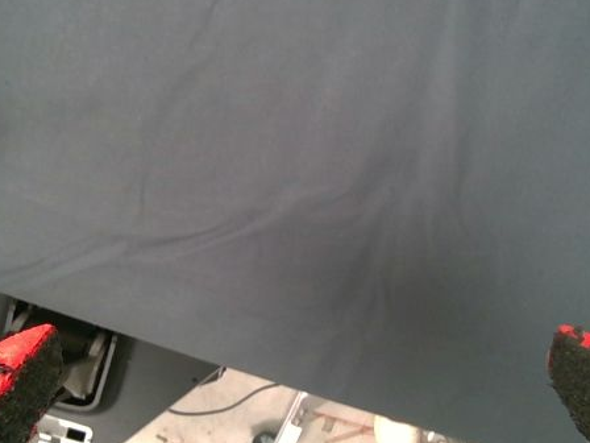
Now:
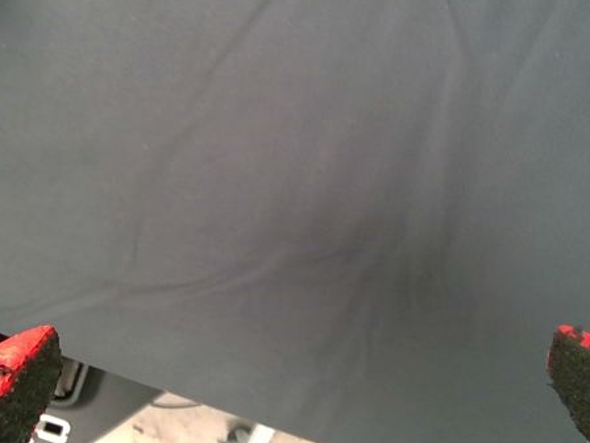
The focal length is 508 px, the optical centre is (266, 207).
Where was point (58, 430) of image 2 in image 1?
[81, 436]
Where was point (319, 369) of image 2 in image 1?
[336, 321]
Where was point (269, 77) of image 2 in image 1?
[268, 12]
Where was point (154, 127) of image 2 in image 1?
[156, 70]
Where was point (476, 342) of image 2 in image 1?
[498, 285]
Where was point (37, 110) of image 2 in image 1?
[39, 59]
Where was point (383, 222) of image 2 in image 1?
[394, 159]
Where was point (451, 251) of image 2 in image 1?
[465, 187]
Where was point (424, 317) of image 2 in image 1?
[442, 260]
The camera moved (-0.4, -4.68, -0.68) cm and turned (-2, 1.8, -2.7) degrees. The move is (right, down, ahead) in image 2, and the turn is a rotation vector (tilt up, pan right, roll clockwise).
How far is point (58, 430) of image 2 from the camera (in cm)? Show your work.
Same point in image 1: (81, 436)
Lens distortion: small
Without the rotation = (81, 436) rotated by (2, -1.8, 2.7) degrees = (55, 408)
Shift in y = 408 - 430 = -22 px
Pixels from centre = 408 - 207 = 201 px
Depth = (focal length * move down - pixels from centre * move ahead) / shift = (508 * (-4.68) - 201 * (-0.68)) / (-22) = (-2377.44 - (-136.68)) / (-22) = -2240.76 / (-22) = 101.9 cm
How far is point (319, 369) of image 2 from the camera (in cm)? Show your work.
Same point in image 1: (336, 321)
Lens distortion: small
Without the rotation = (336, 321) rotated by (2, -1.8, 2.7) degrees = (314, 305)
Shift in y = 305 - 369 = -64 px
Pixels from centre = 305 - 207 = 98 px
Depth = (focal length * move down - pixels from centre * move ahead) / shift = (508 * (-4.68) - 98 * (-0.68)) / (-64) = (-2377.44 - (-66.64)) / (-64) = -2310.8 / (-64) = 36.1 cm
